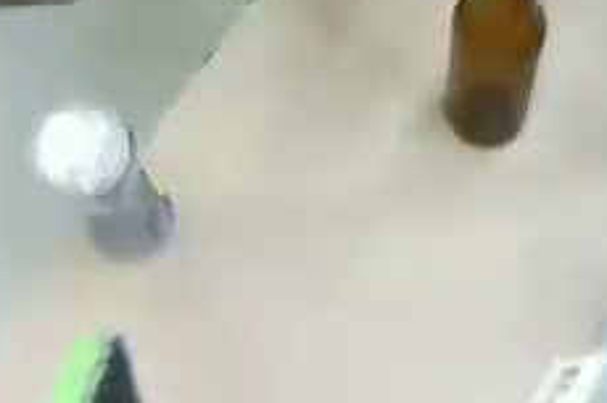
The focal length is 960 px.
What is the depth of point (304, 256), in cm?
56.3
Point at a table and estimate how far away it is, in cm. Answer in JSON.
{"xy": [349, 280], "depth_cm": 55.4}
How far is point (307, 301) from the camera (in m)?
0.548
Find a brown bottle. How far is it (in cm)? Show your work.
Position in the image: (494, 48)
Endpoints: (453, 18), (545, 28)
Size in the image = sqrt((545 - 453)**2 + (28 - 18)**2) = 93 px
Actual size ~ 5.0 cm
Distance from the camera = focal length * actual size / size in the image = 960 * 5.0 / 93 = 51.6 cm
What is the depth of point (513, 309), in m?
0.541
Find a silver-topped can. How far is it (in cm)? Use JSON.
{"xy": [106, 185], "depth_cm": 48.1}
